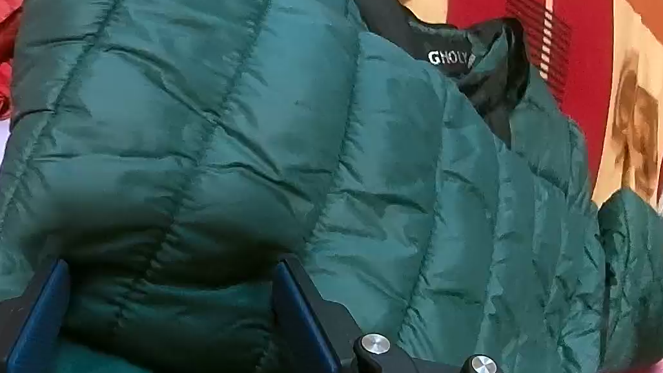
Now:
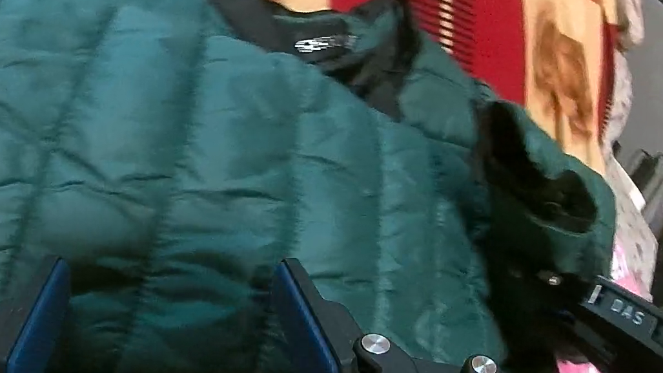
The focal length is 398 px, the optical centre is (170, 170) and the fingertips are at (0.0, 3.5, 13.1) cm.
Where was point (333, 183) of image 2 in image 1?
[466, 202]
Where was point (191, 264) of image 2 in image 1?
[338, 266]
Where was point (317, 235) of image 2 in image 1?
[450, 251]
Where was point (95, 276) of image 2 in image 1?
[244, 268]
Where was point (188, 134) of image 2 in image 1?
[351, 130]
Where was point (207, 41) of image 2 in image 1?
[359, 35]
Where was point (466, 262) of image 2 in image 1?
[546, 297]
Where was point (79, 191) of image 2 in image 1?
[243, 175]
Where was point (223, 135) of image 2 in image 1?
[381, 137]
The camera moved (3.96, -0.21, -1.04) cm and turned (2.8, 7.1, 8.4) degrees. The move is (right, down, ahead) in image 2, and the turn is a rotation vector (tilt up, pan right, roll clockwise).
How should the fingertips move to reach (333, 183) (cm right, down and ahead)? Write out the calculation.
Match in image 1: (466, 202)
Lens distortion: too large to triangulate
Estimated depth ≈ 15.9 cm
Right of the camera ≈ 6.9 cm
Down from the camera ≈ 0.6 cm
From the fingertips = (right, down, depth) - fingertips = (6.9, 0.6, 15.9) - (0.0, 3.5, 13.1) = (6.9, -2.9, 2.8) cm
Would the fingertips close on that exact spot? no
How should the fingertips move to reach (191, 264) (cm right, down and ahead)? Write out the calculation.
Match in image 1: (338, 266)
Lens distortion: too large to triangulate
Estimated depth ≈ 13.7 cm
Right of the camera = (x - centre x) × depth / focal length = (191 - 170) × 13.7 / 398 = 0.7 cm
Down from the camera = (y - centre y) × depth / focal length = (264 - 170) × 13.7 / 398 = 3.2 cm
From the fingertips = (right, down, depth) - fingertips = (0.7, 3.2, 13.7) - (0.0, 3.5, 13.1) = (0.7, -0.3, 0.6) cm
Would the fingertips close on that exact spot? maybe
